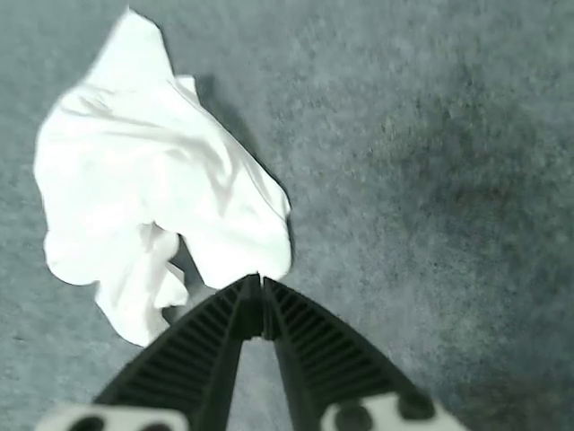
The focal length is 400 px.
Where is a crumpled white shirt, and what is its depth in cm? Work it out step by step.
Pixel: (153, 198)
Endpoints: (46, 263), (222, 127)
Span in the image = √((222 - 46)² + (263 - 127)²) = 222 px
Actual span ≈ 14.8 cm
Depth = focal length × actual span / span in the image = 400 × 14.8 / 222 = 26.7 cm
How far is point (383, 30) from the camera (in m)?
0.289
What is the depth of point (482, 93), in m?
0.270
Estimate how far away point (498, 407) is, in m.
0.248
